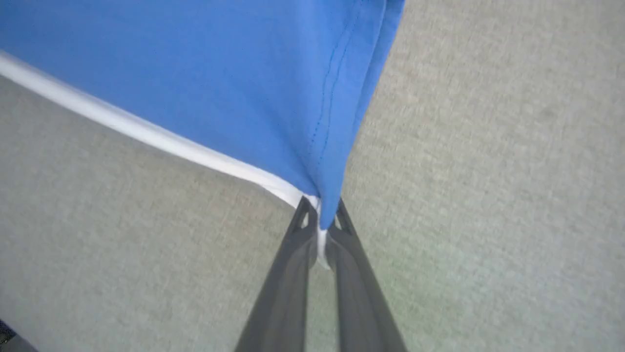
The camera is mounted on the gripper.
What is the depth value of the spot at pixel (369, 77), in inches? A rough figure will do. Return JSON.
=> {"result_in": 5}
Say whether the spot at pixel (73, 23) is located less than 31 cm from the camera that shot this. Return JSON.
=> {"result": true}
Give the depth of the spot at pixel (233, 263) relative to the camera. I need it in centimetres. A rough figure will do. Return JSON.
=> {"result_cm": 12}
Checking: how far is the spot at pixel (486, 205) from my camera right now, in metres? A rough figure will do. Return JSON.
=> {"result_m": 0.12}
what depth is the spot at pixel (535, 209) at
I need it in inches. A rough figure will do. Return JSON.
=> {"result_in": 5}
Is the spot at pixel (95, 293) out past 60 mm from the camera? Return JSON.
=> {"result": true}
